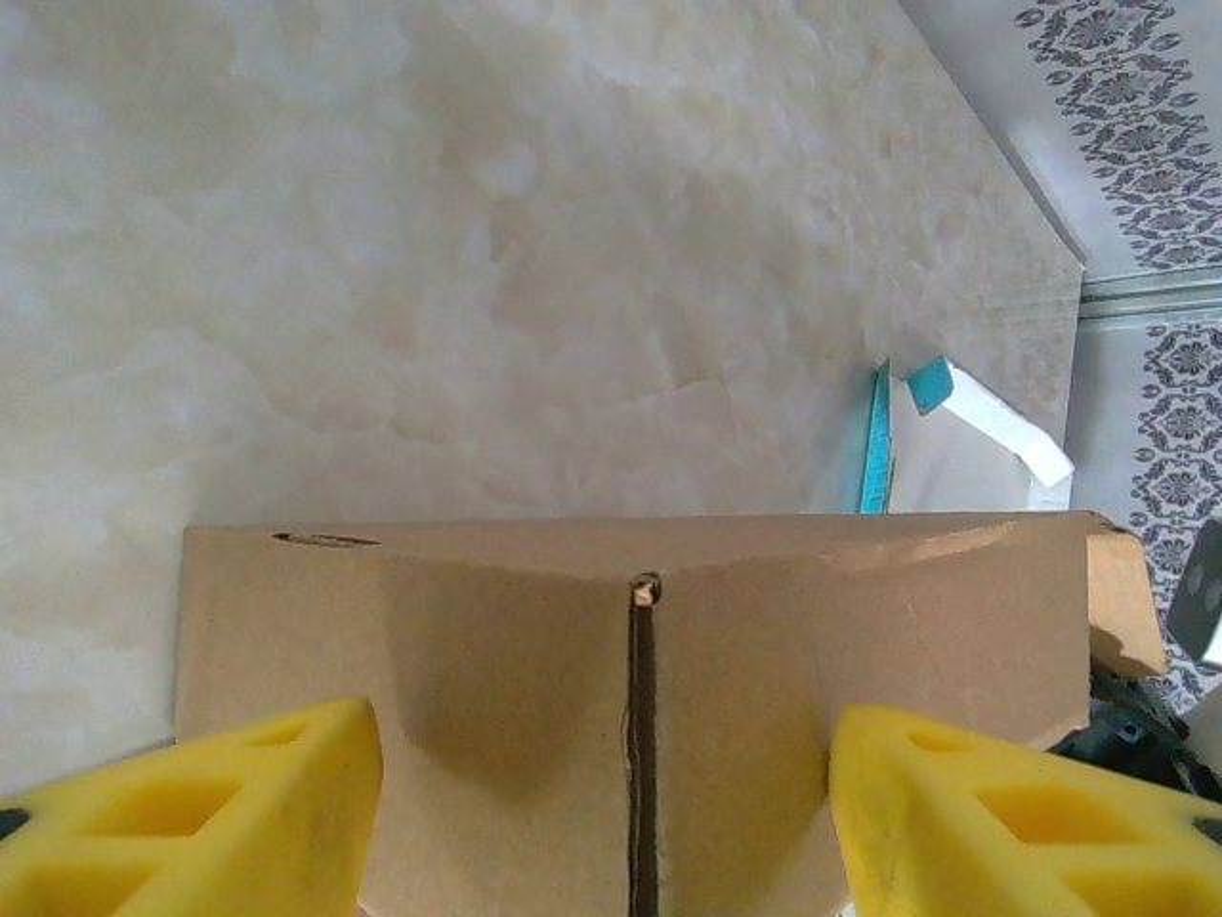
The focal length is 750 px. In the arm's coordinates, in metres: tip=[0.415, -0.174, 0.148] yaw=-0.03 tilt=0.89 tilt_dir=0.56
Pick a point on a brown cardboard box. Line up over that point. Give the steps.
Brown cardboard box: pixel (482, 631)
Going straight down, the gripper lands at: (604, 739)
Offset right in the picture ≈ -0.011 m
Offset up in the picture ≈ 0.014 m
Picture right, in the arm's axes = (cos(yaw), sin(yaw)) = (cos(-0.03), sin(-0.03)) = (1.000, -0.030)
Picture up, in the arm's axes = (-sin(yaw), cos(yaw)) = (0.030, 1.000)
Move = offset right × picture right + offset up × picture up = -0.011 × (1.000, -0.030) + 0.014 × (0.030, 1.000) = (-0.011, 0.014) m
Target = tip + move = (0.415, -0.174) + (-0.011, 0.014) = (0.404, -0.160) m
Distance to move = √((-0.011)² + 0.014²) = 0.018 m
Lined up before the move (within 0.02 m)? 0.018 < 0.02, so yes
